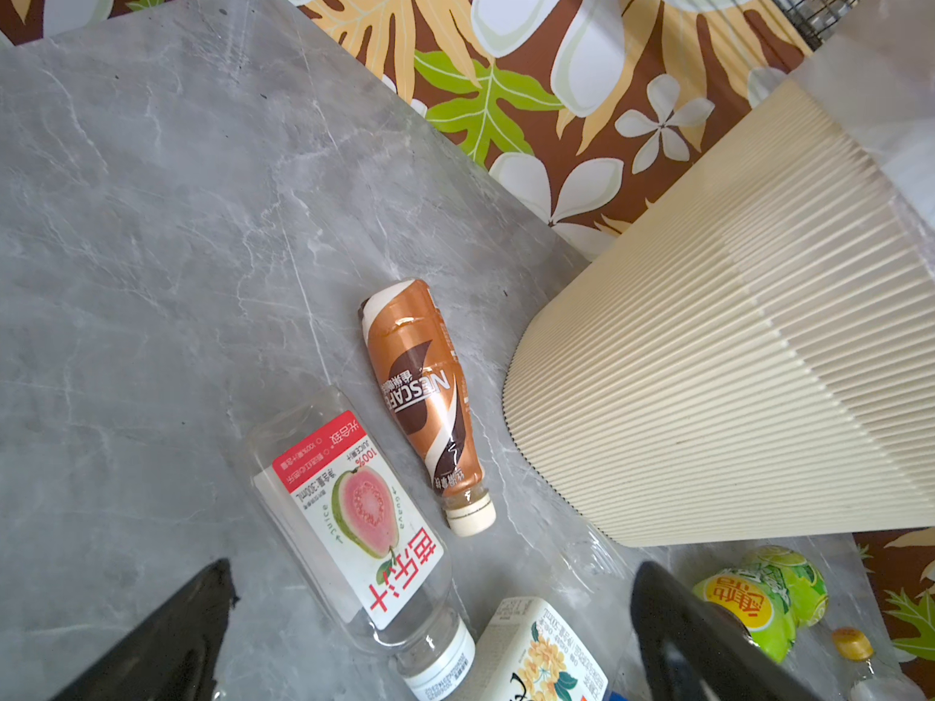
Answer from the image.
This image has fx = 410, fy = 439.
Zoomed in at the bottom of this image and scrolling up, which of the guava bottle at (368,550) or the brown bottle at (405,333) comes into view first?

the guava bottle

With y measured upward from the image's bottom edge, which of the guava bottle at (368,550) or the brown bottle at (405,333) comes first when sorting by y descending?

the brown bottle

